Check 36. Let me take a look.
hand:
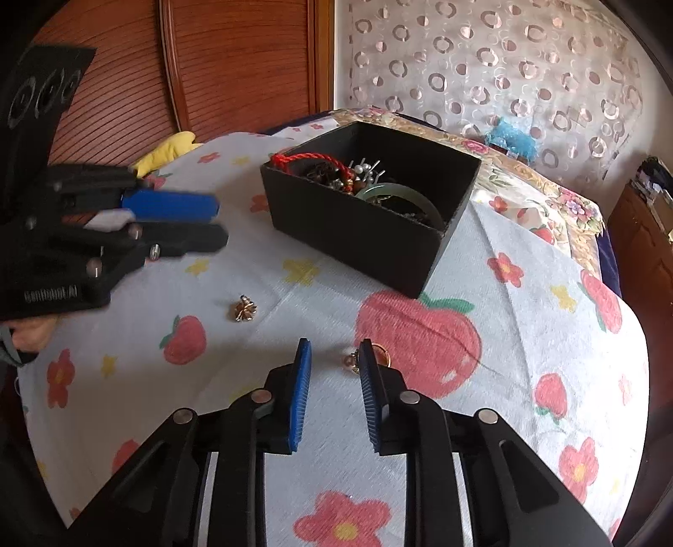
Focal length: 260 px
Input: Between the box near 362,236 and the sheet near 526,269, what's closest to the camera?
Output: box
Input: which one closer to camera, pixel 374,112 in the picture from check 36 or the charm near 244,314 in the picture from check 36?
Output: charm near 244,314 in the picture from check 36
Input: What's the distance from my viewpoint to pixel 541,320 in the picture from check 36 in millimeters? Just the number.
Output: 145
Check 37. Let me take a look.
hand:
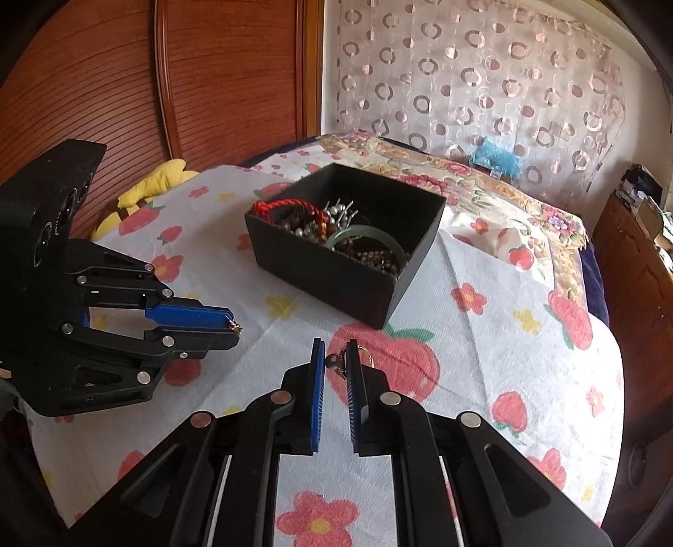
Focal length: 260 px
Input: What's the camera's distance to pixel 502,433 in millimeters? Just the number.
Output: 126
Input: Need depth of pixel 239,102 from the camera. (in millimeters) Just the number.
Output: 803
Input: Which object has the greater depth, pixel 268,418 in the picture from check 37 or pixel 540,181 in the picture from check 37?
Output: pixel 540,181 in the picture from check 37
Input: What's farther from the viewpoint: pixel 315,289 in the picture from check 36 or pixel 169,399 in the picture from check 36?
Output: pixel 315,289 in the picture from check 36
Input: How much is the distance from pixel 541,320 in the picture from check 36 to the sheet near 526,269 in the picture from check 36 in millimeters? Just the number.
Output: 50
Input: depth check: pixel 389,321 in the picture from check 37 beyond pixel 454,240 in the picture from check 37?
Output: No.
